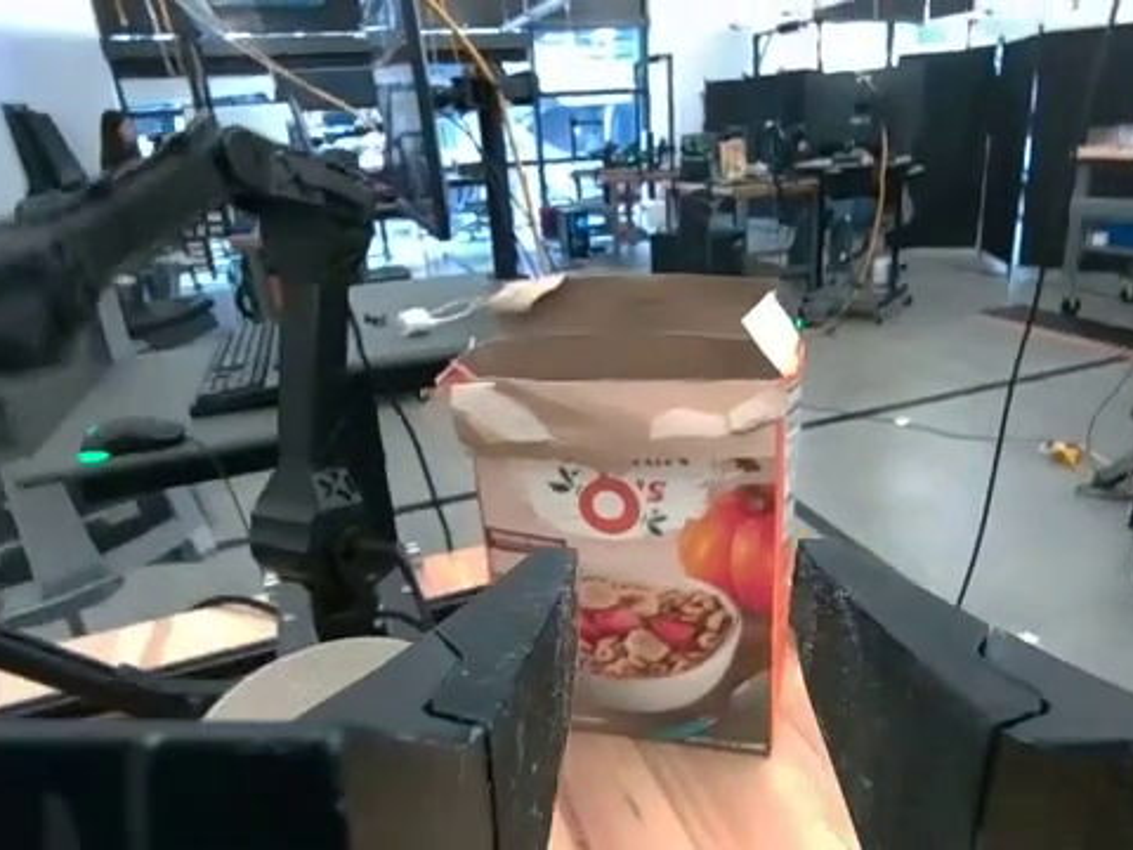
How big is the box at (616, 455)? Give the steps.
True span ≈ 32.3 cm
Edge pixels: (604, 730), (625, 277)
Apparent span = √((625 - 604)² + (730 - 277)²) = 453 px
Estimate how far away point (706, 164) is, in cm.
472.2
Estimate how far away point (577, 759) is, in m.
0.550
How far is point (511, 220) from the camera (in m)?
1.454
